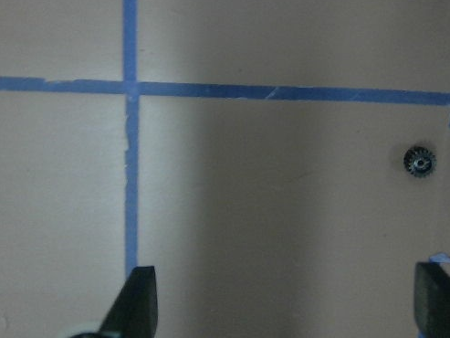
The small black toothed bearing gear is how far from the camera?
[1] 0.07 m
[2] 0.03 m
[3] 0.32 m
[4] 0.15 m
3

